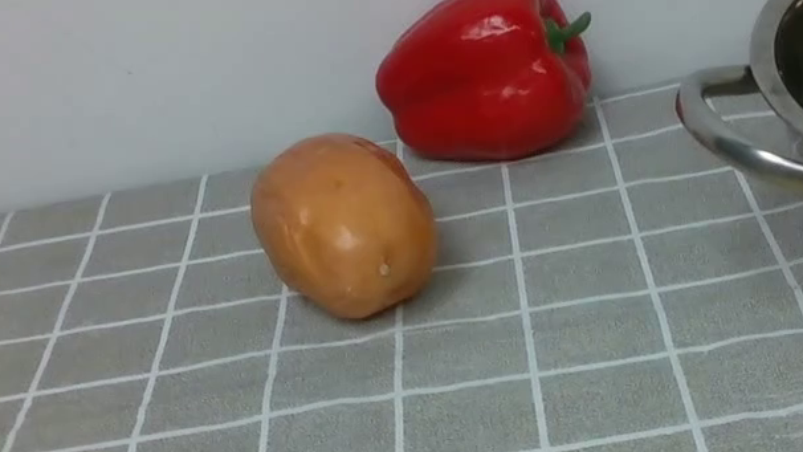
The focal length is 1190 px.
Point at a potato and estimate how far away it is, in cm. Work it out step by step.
Location: (339, 208)
Opposite edges: (271, 261), (418, 187)
Apparent size = √((418 - 271)² + (261 - 187)²) = 165 px
Physical size ≈ 5.6 cm
Depth = focal length · physical size / apparent size = 1190 · 5.6 / 165 = 40.4 cm
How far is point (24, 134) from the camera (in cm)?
51.4
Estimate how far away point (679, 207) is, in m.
0.441
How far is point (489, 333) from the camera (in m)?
0.398
